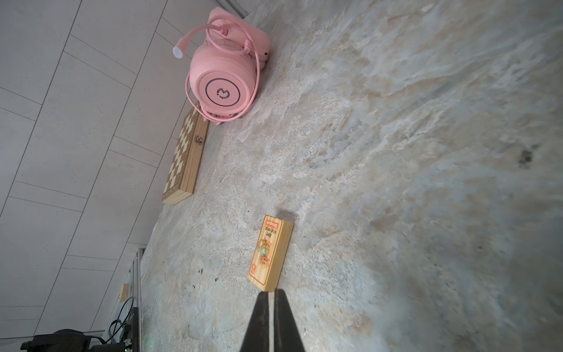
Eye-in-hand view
- To get to the pink headphones @ (x=229, y=59), what vertical direction in the photo does the small printed wooden block @ (x=266, y=264) need to move in?
- Up.
- width of the small printed wooden block @ (x=266, y=264) more than 5 cm? Write 1 for yes and 0 for no.
- 0
- The pink headphones @ (x=229, y=59) stays put; to reach it, must the small printed wooden block @ (x=266, y=264) move farther from the camera or closer to it?
- Farther.
